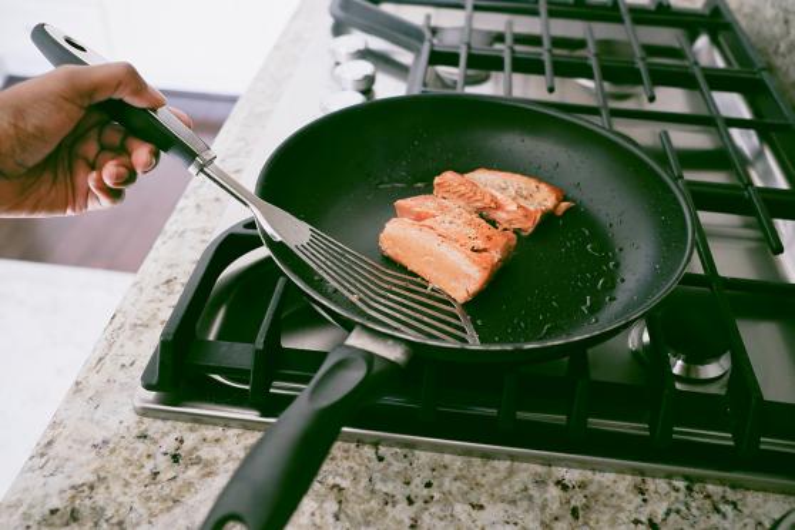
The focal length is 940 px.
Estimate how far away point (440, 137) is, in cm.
69.2
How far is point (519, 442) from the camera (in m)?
0.509
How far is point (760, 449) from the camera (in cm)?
50.3
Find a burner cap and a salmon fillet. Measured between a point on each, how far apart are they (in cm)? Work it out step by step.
Burner cap: pixel (688, 336), depth ≈ 53.3 cm
Salmon fillet: pixel (503, 197), depth ≈ 63.4 cm
Difference across the image ≈ 12.8 cm
Depth difference = 63.4 - 53.3 = 10.1 cm
Straight-line distance = sqrt(difference across the image^2 + depth difference^2) = sqrt(12.8^2 + 10.1^2) = 16.3 cm
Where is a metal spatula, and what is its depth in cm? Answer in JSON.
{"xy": [281, 225], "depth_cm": 55.7}
